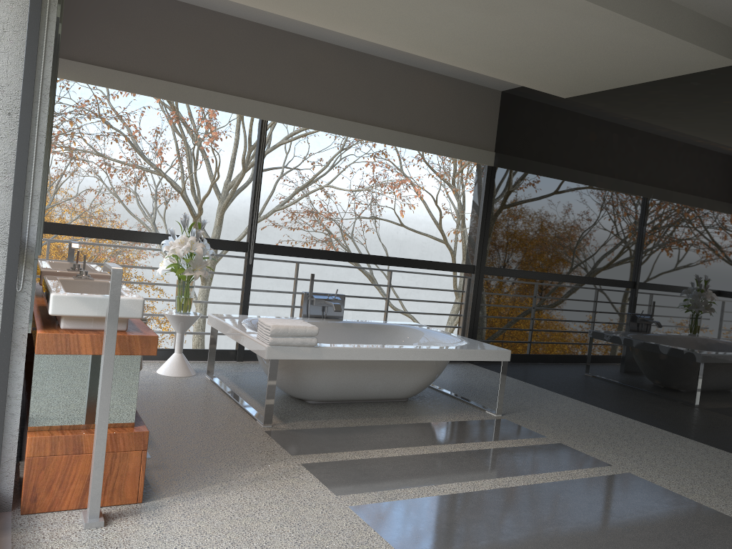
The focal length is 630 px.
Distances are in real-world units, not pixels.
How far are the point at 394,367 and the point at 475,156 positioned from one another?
309 cm

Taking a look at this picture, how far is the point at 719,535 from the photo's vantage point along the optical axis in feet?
9.76

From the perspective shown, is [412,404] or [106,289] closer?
[106,289]

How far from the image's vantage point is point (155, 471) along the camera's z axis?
3.00 meters

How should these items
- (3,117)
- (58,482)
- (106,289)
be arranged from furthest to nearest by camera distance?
(106,289) > (58,482) > (3,117)

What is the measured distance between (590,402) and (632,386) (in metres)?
0.46

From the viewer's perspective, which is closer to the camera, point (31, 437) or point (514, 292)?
point (31, 437)

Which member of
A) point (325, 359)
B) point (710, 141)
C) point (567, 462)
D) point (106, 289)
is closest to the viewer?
point (106, 289)

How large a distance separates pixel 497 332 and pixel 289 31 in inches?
142

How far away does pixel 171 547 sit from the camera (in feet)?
7.59

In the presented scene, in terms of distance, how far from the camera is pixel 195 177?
17.1 m

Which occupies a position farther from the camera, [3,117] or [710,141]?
[710,141]

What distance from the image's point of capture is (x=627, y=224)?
17.6 ft

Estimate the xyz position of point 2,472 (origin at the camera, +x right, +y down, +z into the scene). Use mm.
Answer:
(-1391, 783, 2426)

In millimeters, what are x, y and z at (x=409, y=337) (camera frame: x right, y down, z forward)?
(376, 605, 5509)

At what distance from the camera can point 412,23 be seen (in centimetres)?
453

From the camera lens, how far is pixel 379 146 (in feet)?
27.0

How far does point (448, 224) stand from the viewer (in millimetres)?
8788

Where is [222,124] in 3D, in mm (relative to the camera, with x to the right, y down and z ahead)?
(-1626, -1627, 7192)

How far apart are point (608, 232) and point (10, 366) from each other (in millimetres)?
4706

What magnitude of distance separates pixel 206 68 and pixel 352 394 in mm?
2998

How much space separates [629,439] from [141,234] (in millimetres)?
4098

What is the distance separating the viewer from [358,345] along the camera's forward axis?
421 centimetres
